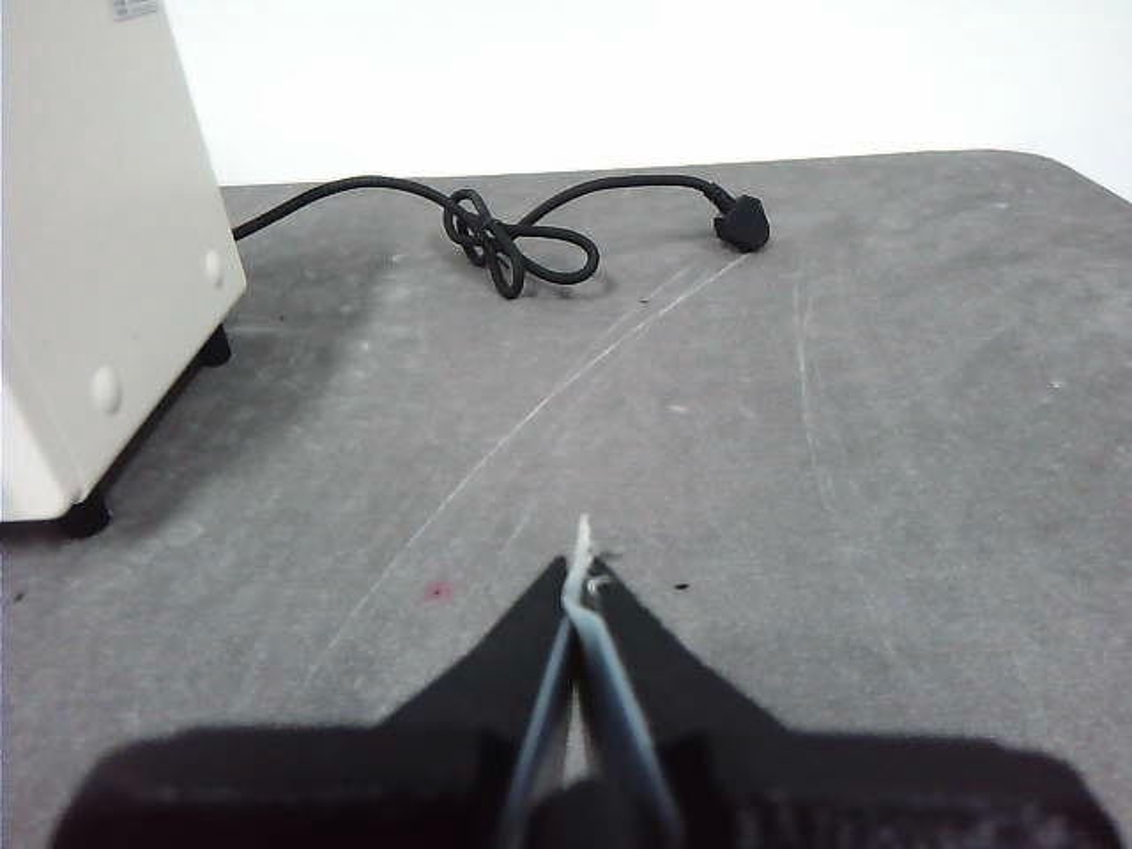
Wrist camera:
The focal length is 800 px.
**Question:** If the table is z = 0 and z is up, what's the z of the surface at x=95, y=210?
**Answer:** It's 11.8 cm up.

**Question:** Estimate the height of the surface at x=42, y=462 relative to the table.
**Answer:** It's 5.6 cm up.

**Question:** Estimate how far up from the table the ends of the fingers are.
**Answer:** The drop is 11.9 cm.

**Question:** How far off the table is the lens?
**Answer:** It's 21.5 cm up.

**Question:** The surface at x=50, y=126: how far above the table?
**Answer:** Its height is 15.2 cm.

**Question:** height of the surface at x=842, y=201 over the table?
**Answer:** Its height is 0.0 cm.

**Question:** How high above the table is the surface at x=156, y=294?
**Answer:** It's 7.1 cm up.

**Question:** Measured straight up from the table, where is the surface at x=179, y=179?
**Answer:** Its height is 10.6 cm.

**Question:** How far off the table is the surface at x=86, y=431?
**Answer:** Its height is 5.1 cm.

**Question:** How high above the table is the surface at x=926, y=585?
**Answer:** It's 0.0 cm up.

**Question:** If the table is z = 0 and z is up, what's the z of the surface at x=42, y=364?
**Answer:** Its height is 8.4 cm.

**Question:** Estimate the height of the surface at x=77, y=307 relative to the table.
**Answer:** Its height is 9.2 cm.

